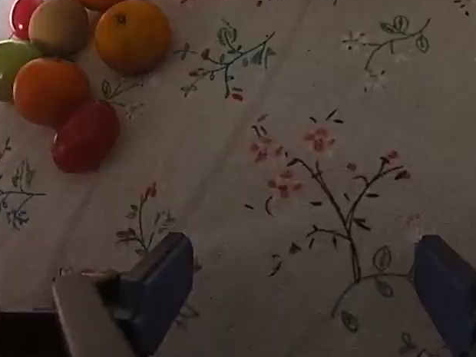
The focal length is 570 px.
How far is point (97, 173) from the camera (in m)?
0.21
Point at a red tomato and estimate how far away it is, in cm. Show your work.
Pixel: (88, 133)
Endpoints: (67, 119), (105, 157)
Apparent span = √((105 - 67)² + (157 - 119)²) = 54 px
Physical span ≈ 2.0 cm
Depth = focal length · physical span / apparent span = 570 · 2.0 / 54 = 21.1 cm
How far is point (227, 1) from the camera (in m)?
0.24
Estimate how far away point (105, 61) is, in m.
0.22
